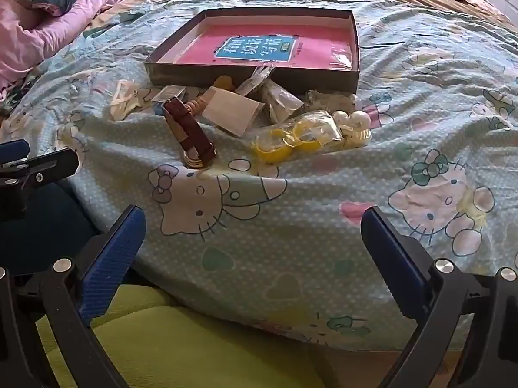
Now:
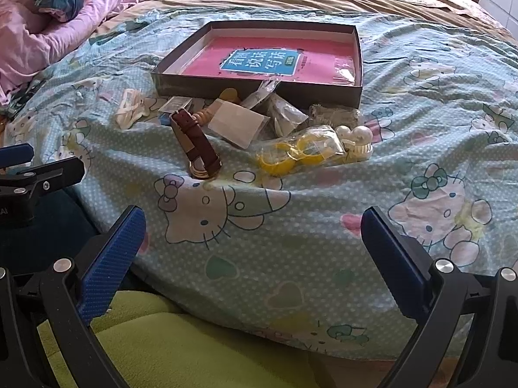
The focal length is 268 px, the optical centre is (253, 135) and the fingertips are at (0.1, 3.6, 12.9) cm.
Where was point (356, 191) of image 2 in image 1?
[354, 178]
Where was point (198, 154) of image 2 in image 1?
[192, 143]
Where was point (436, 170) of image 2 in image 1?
[437, 156]
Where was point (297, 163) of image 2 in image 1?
[294, 150]
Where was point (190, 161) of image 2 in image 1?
[184, 150]
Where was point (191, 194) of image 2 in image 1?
[185, 184]
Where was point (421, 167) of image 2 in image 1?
[421, 153]
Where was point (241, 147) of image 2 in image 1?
[236, 135]
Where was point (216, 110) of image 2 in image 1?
[210, 98]
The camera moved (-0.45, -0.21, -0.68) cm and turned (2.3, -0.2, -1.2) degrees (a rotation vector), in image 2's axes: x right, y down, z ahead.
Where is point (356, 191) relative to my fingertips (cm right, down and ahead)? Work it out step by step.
Match in image 1: (354, 178)
Lens distortion: small
Corrected for the turn = (354, 178) rotated by (-2.3, 0.2, 1.2) degrees = (355, 191)
Shift in x = 355 - 356 = -1 px, too small to triangulate
Depth by eye ≈ 22.6 cm
Right of the camera ≈ 9.3 cm
Down from the camera ≈ 5.1 cm
Offset = (right, down, depth) - fingertips = (9.3, 5.1, 22.6) - (0.1, 3.6, 12.9) = (9.2, 1.5, 9.7) cm
Between the fingers? no
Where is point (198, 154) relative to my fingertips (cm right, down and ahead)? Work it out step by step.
Match in image 1: (192, 143)
Lens distortion: small
Corrected for the turn = (192, 143) rotated by (-2.3, 0.2, 1.2) degrees = (193, 153)
Shift in x = 193 - 198 = -5 px, too small to triangulate
Depth by eye ≈ 27.7 cm
Right of the camera = (x - centre x) · depth / focal length = (198 - 253) · 27.7 / 268 = -5.7 cm
Down from the camera = (y - centre y) · depth / focal length = (154 - 135) · 27.7 / 268 = 2.0 cm
Offset = (right, down, depth) - fingertips = (-5.7, 2.0, 27.7) - (0.1, 3.6, 12.9) = (-5.8, -1.6, 14.8) cm
Between the fingers? no
